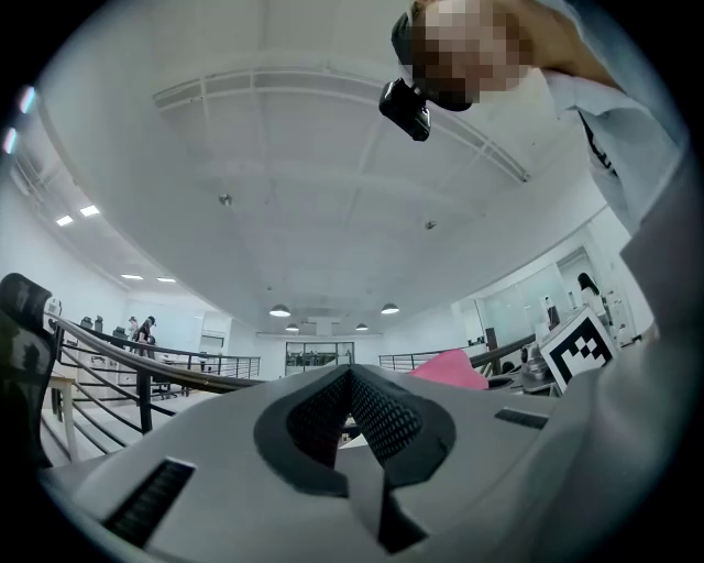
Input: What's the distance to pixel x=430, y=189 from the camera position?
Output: 2600 millimeters.
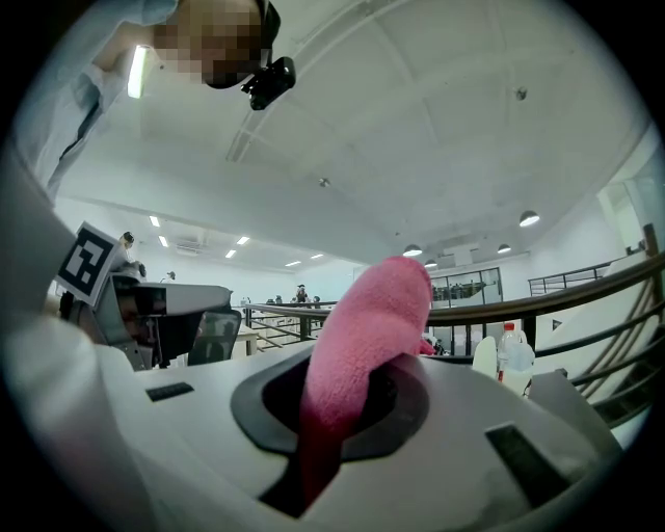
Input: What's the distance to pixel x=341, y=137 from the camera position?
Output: 2220 millimeters.
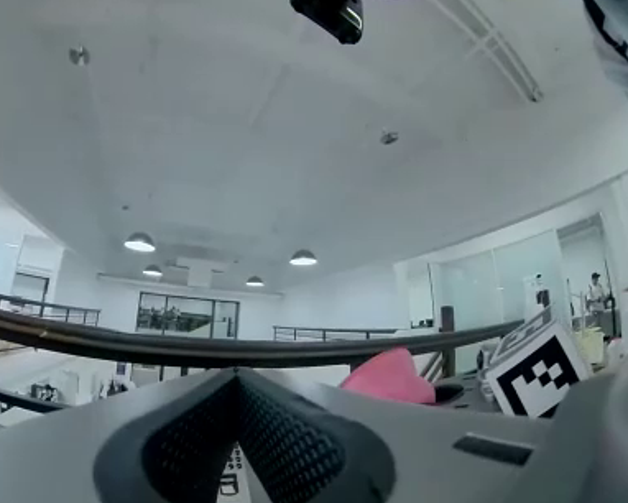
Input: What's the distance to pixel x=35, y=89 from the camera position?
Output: 1262 millimeters.
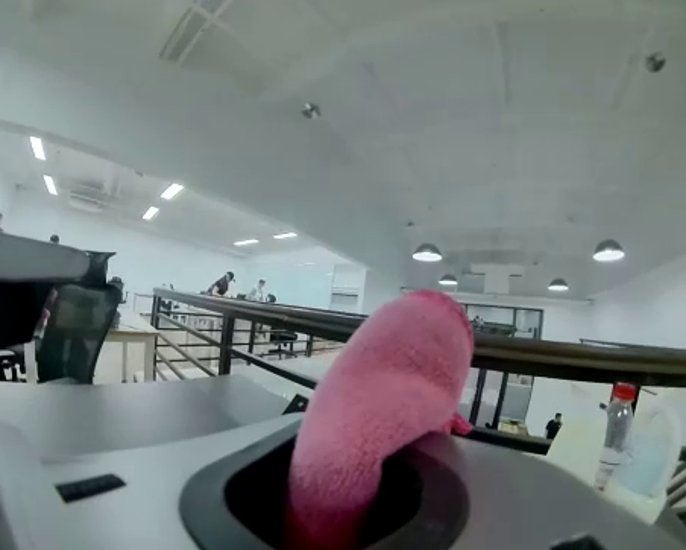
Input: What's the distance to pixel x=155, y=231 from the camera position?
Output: 5581 millimeters.
